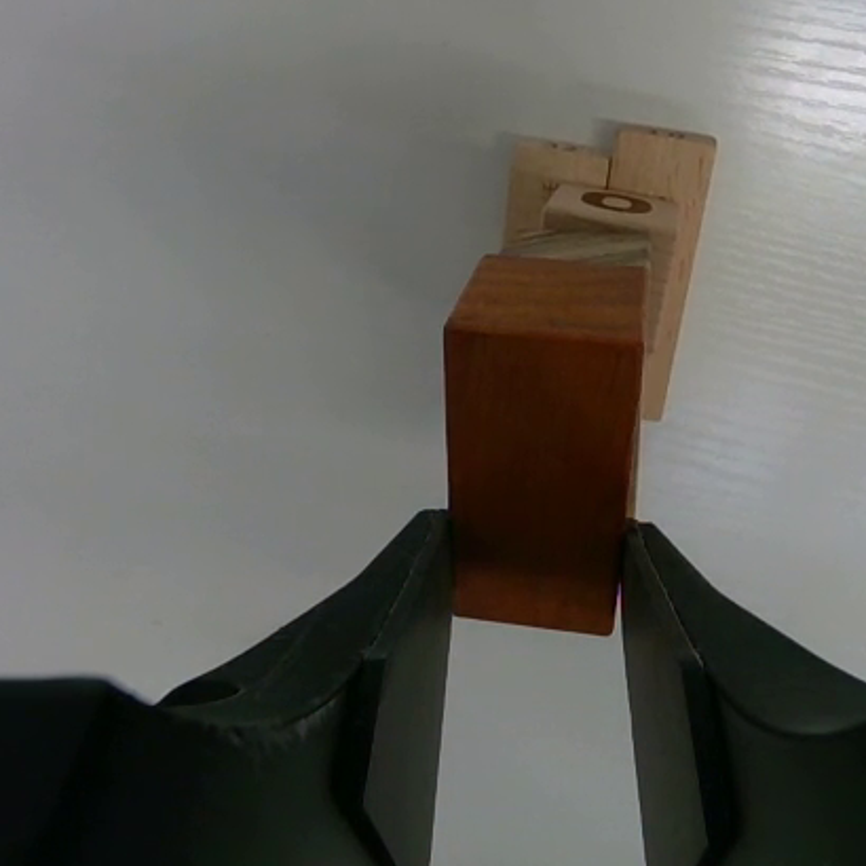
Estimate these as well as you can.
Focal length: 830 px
<question>I need the width of the reddish-brown block.
A. 3 cm
B. 11 cm
C. 21 cm
D. 6 cm</question>
<answer>A</answer>
<question>Along its longest axis, how long is the reddish-brown block?
A. 18 cm
B. 6 cm
C. 4 cm
D. 11 cm</question>
<answer>B</answer>
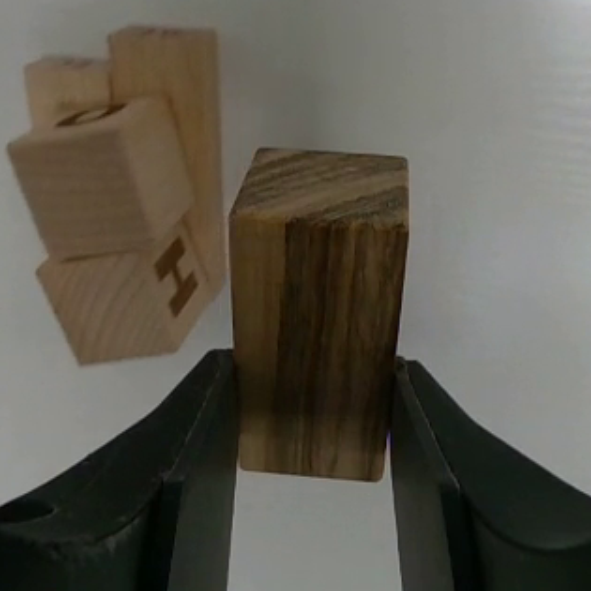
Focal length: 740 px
<question>I need the width of the darker grained wood bar.
A. 3 cm
B. 1 cm</question>
<answer>A</answer>
<question>Along its longest axis, how long is the darker grained wood bar? No need to be exact.</question>
<answer>6 cm</answer>
